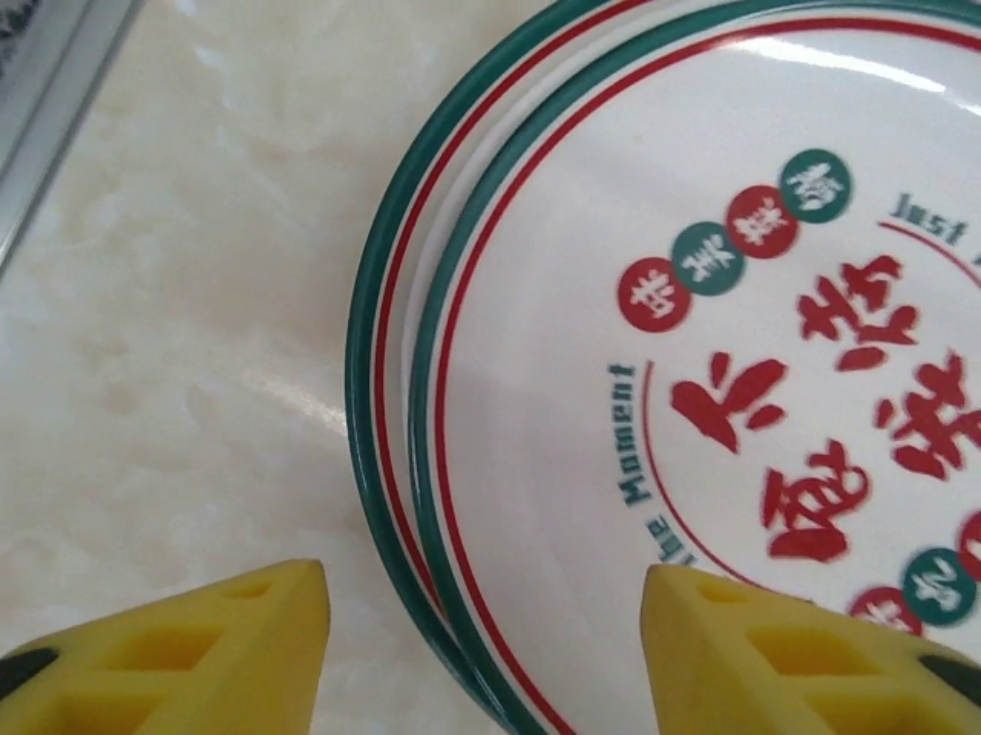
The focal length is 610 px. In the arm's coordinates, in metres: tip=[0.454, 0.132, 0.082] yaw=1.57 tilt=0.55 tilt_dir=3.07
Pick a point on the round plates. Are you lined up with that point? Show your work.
Round plates: pixel (690, 383)
Where the gripper would land: (478, 552)
Offset right in the image ≈ 0.046 m
Offset up in the image ≈ 0.035 m
Image right, in the arm's axes = (cos(yaw), sin(yaw)) = (cos(1.57), sin(1.57)) = (0.001, 1.000)
Image up, in the arm's axes = (-sin(yaw), cos(yaw)) = (-1.000, 0.001)
Move = offset right × image right + offset up × image up = 0.046 × (0.001, 1.000) + 0.035 × (-1.000, 0.001) = (-0.035, 0.046) m
New position = tip + move = (0.454, 0.132) + (-0.035, 0.046) = (0.419, 0.178) m
Distance to move = √((-0.035)² + 0.046²) = 0.058 m
Lined up (within 0.02 m)? 0.058 ≥ 0.02, so no
